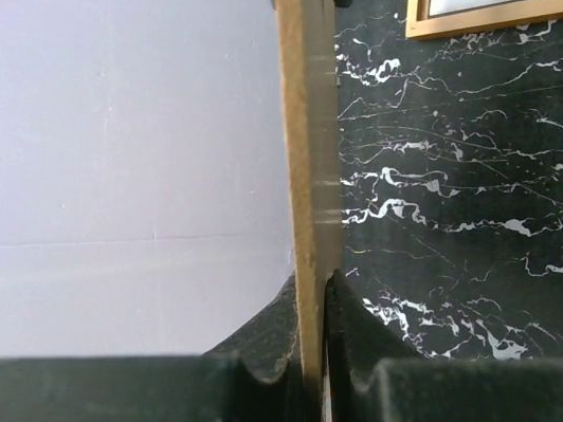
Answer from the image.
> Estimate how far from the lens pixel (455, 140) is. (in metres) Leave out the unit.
0.471
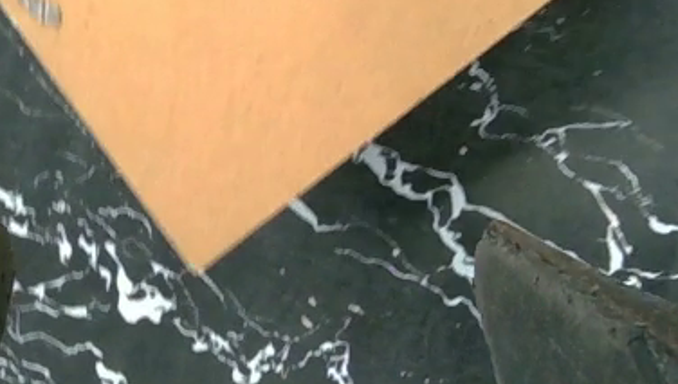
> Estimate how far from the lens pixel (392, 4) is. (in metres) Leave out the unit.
0.215
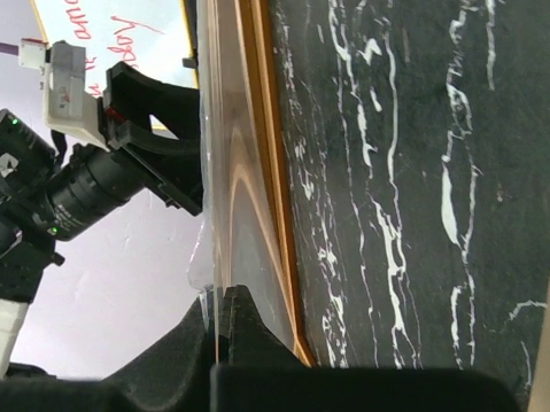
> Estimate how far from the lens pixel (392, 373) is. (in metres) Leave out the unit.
0.033
